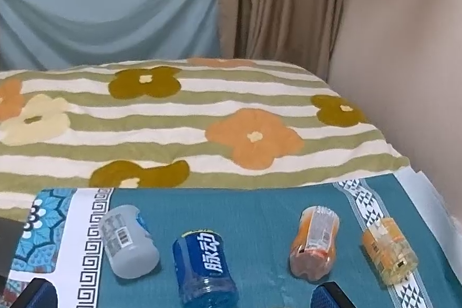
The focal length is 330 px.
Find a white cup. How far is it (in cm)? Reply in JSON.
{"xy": [130, 241], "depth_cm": 36.5}
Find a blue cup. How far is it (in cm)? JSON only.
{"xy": [203, 274], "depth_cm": 33.6}
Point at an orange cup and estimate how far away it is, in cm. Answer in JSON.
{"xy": [313, 243], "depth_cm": 37.0}
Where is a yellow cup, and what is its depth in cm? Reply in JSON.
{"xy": [388, 249], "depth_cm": 36.9}
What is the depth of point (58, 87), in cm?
108.2
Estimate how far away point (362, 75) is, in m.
1.20
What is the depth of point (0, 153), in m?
0.87
